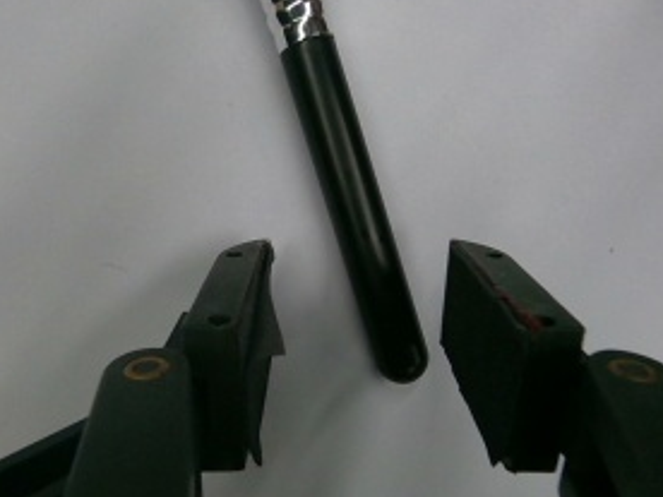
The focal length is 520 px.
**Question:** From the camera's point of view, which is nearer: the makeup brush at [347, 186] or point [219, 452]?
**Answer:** point [219, 452]

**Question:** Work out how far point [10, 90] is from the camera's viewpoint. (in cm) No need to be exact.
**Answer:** 10 cm

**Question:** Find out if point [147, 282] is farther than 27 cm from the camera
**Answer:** nope

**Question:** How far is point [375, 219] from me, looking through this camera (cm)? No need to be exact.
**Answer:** 11 cm

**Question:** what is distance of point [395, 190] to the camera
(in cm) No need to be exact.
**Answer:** 12 cm

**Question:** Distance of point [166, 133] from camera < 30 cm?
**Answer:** yep

